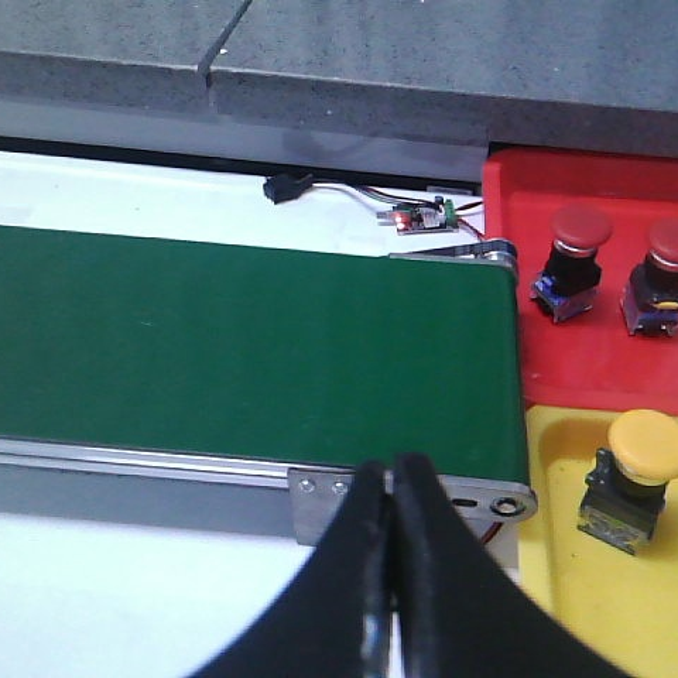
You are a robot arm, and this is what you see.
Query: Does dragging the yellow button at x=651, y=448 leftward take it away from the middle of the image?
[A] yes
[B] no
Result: [B] no
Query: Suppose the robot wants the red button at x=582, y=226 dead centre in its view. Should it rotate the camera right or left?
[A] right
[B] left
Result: [A] right
